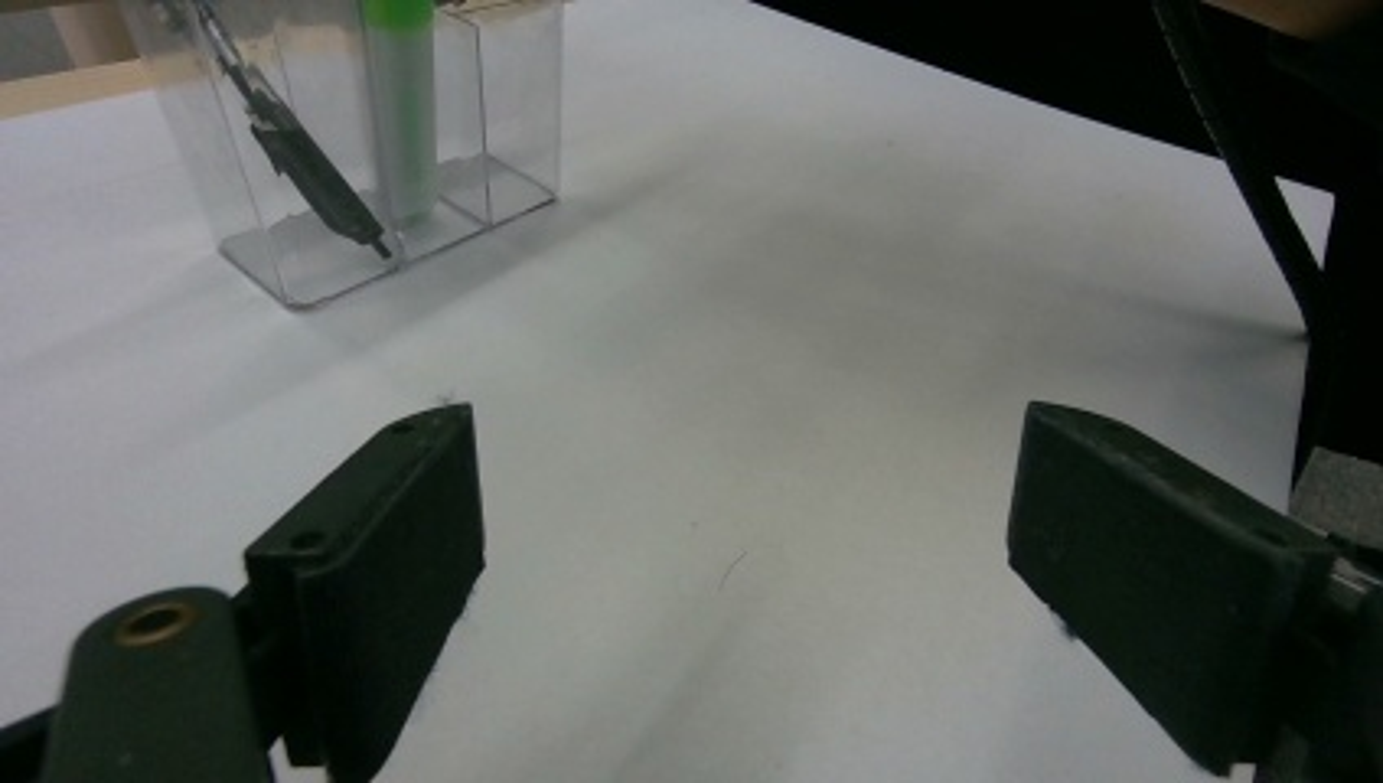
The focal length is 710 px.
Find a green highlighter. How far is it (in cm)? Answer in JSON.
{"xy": [389, 37], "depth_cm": 21.6}
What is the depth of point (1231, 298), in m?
0.330
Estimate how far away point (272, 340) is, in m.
0.232
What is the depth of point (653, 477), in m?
0.211
